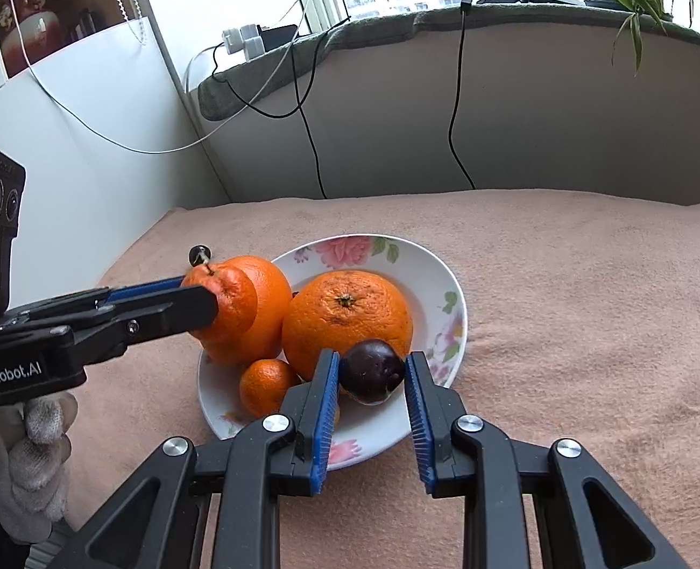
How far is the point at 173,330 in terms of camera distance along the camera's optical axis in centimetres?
11.9

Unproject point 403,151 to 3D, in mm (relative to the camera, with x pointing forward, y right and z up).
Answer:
(440, 74, 189)

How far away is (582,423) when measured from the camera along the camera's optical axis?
0.132 metres

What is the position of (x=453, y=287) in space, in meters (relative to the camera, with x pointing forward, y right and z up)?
(0.190, 0.061, -0.002)

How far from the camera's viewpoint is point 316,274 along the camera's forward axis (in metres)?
0.259

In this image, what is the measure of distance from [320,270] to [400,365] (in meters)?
0.154

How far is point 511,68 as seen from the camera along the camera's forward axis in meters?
0.303

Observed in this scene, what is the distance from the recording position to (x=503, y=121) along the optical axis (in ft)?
1.165

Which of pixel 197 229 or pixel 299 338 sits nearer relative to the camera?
pixel 299 338

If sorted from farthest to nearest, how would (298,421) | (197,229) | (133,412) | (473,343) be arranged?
(197,229), (133,412), (473,343), (298,421)

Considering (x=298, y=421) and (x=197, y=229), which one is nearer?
(x=298, y=421)

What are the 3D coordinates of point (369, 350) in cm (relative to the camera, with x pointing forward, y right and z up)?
(11.7, 0.7, -2.4)

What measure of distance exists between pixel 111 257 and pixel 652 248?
70.1 cm

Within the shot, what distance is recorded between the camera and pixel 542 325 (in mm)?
184

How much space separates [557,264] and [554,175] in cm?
24.0

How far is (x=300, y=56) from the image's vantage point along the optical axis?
0.394 metres

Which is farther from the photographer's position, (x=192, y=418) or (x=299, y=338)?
(x=192, y=418)

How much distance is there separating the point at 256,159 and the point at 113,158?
268 millimetres

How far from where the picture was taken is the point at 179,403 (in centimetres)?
22.4

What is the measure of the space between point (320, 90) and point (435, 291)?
37.0cm

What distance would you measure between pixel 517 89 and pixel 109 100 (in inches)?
24.56

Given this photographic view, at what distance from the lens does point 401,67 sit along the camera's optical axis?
0.357 metres

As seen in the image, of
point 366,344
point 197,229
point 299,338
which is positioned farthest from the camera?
point 197,229
